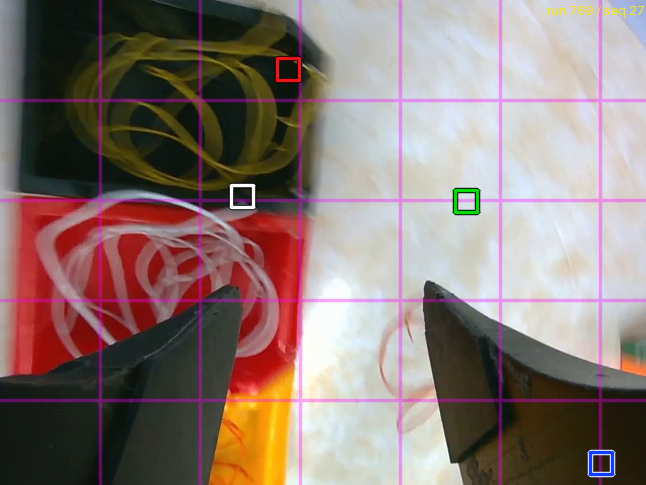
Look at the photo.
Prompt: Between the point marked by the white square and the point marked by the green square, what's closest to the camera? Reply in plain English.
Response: It looks like the point marked by the white square is nearer.

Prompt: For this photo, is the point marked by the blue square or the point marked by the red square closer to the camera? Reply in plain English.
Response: The point marked by the blue square, by the look of it.

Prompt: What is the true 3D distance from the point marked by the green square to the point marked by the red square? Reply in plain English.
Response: 0.213m or so.

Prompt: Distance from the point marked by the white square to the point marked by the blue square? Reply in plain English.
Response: Around 0.217m, point to point.

